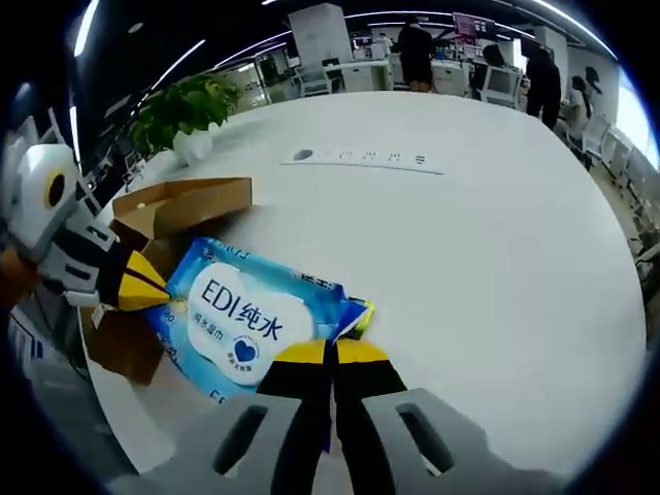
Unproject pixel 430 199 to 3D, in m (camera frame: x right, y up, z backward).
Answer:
(0.122, 0.054, -0.241)

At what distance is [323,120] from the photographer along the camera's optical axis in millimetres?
521

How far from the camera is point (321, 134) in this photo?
44.3 centimetres

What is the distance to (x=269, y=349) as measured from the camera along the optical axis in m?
0.12

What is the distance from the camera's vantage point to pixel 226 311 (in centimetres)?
14.2

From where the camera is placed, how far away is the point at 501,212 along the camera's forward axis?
0.668ft

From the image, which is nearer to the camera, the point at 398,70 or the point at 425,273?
the point at 425,273

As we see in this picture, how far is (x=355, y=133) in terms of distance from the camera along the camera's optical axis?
0.41 metres

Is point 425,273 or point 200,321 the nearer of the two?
point 200,321

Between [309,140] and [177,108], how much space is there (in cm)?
42.0

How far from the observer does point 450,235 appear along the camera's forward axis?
0.20 meters

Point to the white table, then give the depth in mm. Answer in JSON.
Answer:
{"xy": [485, 248], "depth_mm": 182}

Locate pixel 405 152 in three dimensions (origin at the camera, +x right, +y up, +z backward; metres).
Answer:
(0.125, 0.153, -0.325)

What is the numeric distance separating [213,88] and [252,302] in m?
0.68

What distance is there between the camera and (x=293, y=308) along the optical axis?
0.14 metres

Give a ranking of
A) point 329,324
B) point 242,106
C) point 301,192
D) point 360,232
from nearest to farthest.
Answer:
1. point 329,324
2. point 360,232
3. point 301,192
4. point 242,106

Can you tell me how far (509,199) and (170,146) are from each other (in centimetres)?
73.0

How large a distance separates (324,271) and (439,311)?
11.2 centimetres
